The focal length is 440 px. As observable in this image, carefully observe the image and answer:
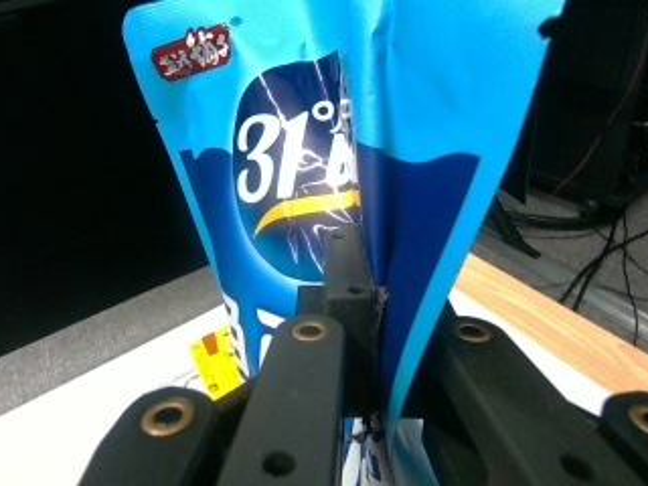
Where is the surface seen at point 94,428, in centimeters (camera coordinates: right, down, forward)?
(-22.7, 18.3, 43.0)

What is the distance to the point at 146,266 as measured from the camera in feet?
4.376

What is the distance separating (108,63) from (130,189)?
321mm

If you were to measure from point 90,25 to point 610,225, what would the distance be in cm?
164.2

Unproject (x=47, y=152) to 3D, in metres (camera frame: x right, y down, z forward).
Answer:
(-0.664, -0.217, 1.046)

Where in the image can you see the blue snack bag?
(316, 152)

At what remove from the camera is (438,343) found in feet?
0.242

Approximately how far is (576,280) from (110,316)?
1558mm

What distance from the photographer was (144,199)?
1221 mm

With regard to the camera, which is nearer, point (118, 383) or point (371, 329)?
point (371, 329)

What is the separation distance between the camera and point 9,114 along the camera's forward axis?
97.2 cm

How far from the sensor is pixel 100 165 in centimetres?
111.7

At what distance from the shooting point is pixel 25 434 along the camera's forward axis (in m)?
0.437

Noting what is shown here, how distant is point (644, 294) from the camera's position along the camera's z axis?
123.7cm

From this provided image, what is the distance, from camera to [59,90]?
99.7 centimetres

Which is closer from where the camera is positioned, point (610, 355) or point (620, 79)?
point (610, 355)

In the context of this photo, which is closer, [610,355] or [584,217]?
[610,355]

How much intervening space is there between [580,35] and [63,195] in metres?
1.430
